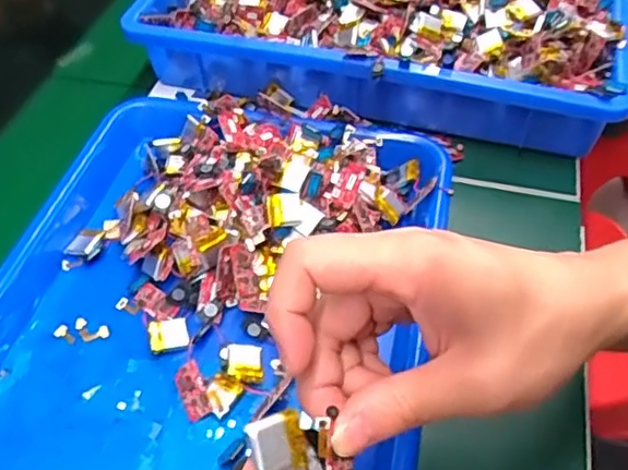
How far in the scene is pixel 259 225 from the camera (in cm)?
37.5

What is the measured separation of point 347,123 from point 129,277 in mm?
177

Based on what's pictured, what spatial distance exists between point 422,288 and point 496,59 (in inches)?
11.62

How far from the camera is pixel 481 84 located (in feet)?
1.36

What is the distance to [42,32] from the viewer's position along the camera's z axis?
1.31m

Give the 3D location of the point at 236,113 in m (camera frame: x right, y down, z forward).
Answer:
(-0.053, -0.084, 0.433)

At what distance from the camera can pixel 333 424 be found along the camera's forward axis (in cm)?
23.8

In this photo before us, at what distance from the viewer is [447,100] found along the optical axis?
43.7cm

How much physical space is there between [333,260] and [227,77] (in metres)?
0.31

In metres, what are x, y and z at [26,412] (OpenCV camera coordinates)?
(-0.150, 0.093, 0.345)

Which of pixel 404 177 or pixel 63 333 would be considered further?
pixel 404 177

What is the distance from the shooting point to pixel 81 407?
34.7cm

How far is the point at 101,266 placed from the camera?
1.329 ft

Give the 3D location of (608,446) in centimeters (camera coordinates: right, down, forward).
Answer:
(23.7, 16.9, 51.7)

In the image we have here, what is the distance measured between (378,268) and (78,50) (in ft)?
3.98

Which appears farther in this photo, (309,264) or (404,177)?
(404,177)

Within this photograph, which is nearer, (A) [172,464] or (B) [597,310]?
(B) [597,310]

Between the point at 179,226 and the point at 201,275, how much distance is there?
3.3 cm

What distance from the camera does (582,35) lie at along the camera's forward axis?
17.07 inches

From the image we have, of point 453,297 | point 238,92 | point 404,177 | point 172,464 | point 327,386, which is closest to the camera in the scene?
point 453,297

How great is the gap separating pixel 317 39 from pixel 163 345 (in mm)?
257

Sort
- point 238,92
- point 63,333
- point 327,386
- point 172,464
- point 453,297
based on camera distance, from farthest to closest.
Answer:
point 238,92
point 63,333
point 172,464
point 327,386
point 453,297

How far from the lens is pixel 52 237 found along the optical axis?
16.89 inches
